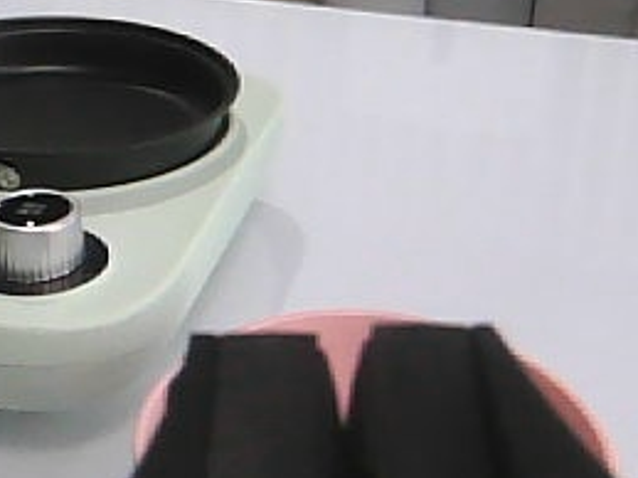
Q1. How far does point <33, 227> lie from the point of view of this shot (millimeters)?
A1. Somewhere near 404 mm.

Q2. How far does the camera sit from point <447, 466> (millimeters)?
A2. Approximately 96 mm.

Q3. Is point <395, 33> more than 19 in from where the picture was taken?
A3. Yes.

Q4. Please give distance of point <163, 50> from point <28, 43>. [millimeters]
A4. 67 mm

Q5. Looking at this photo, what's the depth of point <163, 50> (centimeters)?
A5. Maybe 58.1 cm.

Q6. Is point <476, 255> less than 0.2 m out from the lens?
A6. No.

